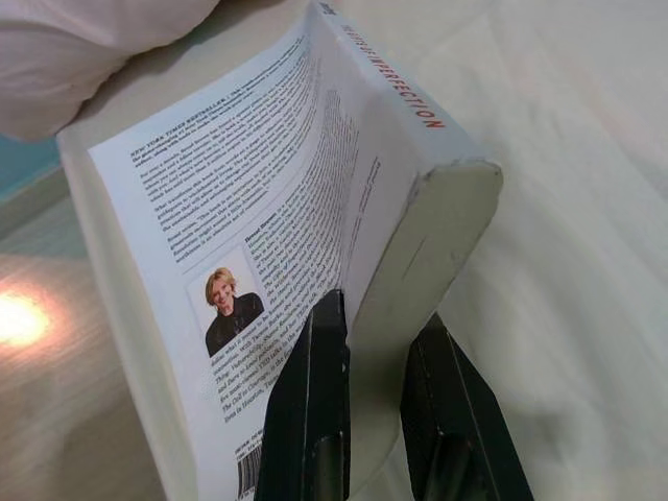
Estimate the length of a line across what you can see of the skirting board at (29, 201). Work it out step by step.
Actual size: about 5.5 cm
Endpoints: (22, 189), (37, 213)
Size in pixels = sqrt((37 - 22)^2 + (213 - 189)^2) = 28 px
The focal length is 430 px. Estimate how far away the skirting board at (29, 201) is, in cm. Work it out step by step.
Distance = focal length * actual size / size in pixels = 430 * 5.5 / 28 = 84.5 cm
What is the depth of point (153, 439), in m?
0.18
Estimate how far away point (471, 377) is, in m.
0.07
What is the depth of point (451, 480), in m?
0.07
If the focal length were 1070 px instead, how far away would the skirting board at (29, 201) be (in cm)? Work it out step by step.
Distance = focal length * actual size / size in pixels = 1070 * 5.5 / 28 = 210.2 cm
